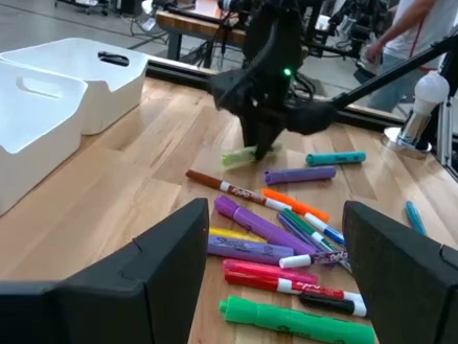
The gripper-frame move from the fingertips to the green marker near x=308, y=326 is 3.3 centimeters right, 15.1 centimeters down and 10.0 centimeters forward.
Lining the jaws up with the purple marker near x=248, y=220 requires a translation of 1.5 centimeters left and 12.7 centimeters down.
The red marker near x=267, y=282 sits 19.9 centimeters from the gripper's fingertips.
Along the gripper's pointing direction, the purple marker near x=248, y=220 lies ahead of the fingertips by 21.8 centimeters.
